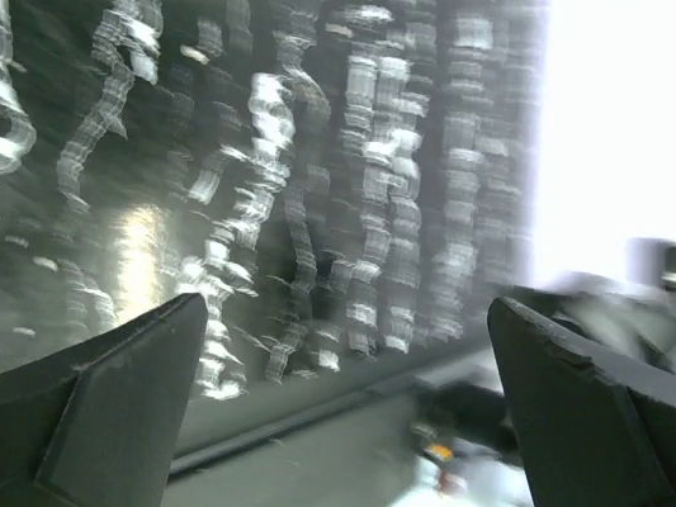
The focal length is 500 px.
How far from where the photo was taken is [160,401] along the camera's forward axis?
0.118 meters

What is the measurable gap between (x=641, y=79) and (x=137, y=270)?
2.559ft

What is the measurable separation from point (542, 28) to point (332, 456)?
726 millimetres

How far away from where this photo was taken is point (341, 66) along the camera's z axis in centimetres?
37.3

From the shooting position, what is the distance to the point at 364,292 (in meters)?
0.421

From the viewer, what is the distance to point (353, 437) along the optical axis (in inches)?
16.58

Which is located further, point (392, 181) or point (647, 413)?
point (392, 181)

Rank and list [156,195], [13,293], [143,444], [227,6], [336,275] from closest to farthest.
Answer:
[143,444]
[13,293]
[156,195]
[227,6]
[336,275]

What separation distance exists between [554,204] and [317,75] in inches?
22.53

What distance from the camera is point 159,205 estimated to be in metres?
0.260

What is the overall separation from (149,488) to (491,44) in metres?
0.632

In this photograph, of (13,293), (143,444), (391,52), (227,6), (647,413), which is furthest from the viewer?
(391,52)

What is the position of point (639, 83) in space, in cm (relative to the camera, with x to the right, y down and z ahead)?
(45.7, -25.8, 72.4)

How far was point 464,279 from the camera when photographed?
592 millimetres

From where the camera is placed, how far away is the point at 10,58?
0.201 metres

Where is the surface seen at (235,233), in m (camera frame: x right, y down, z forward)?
(-0.062, -0.012, 0.302)

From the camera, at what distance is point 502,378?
143 mm

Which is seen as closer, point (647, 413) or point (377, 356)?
point (647, 413)

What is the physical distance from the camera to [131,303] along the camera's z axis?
25.2 centimetres

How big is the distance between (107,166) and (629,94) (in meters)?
0.770

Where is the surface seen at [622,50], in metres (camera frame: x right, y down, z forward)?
(0.438, -0.314, 0.739)

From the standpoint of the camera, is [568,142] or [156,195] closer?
[156,195]

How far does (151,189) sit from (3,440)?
0.669 ft
